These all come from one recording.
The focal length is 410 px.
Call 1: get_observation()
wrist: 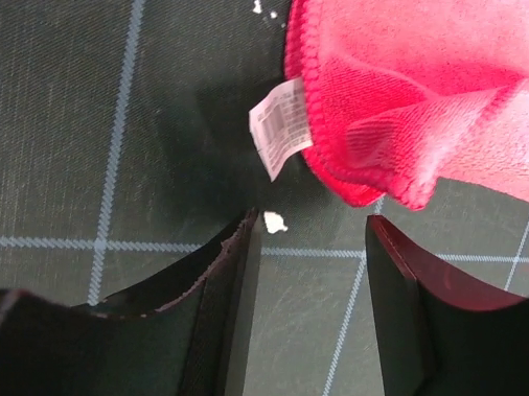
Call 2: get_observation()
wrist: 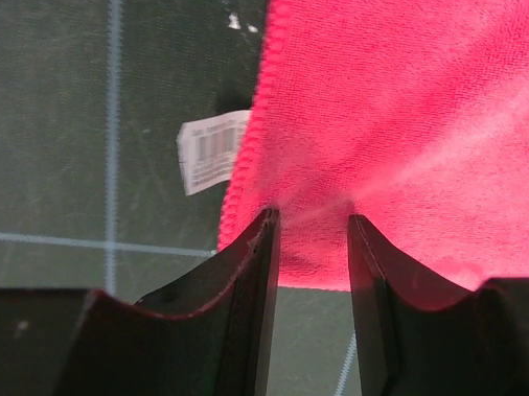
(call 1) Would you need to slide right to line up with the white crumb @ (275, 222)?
Nope

